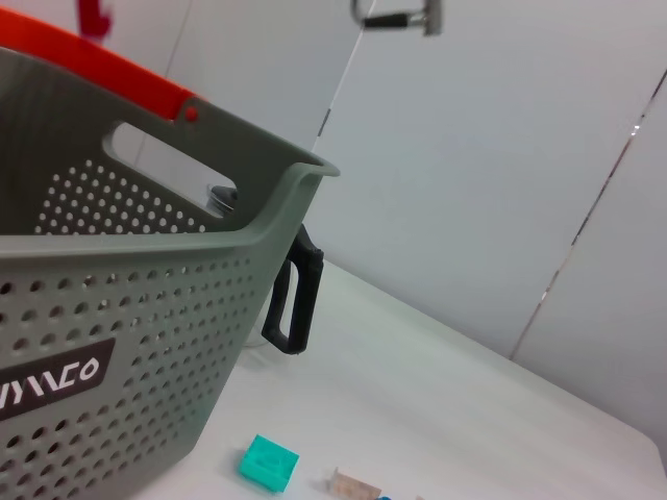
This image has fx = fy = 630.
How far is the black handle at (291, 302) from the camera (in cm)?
53.3
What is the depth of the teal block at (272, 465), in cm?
39.1
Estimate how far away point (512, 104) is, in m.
0.847
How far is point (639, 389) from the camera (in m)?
0.836
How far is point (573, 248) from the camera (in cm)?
84.3
